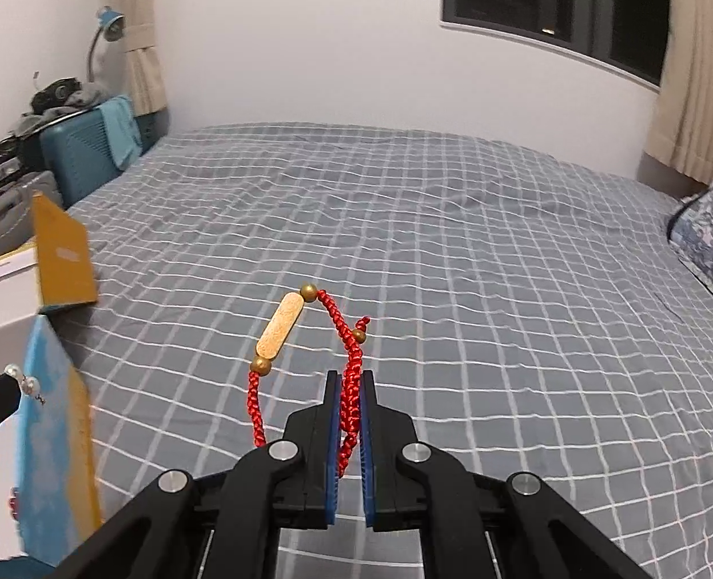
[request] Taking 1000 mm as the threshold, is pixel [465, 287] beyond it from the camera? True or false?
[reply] false
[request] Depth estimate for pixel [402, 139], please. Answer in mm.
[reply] 961 mm
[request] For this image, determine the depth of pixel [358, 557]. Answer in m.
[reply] 0.209 m
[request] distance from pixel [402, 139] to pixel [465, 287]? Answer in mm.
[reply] 628 mm
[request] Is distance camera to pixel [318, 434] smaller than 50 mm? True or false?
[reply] false
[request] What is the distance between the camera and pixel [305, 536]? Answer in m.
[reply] 0.221 m
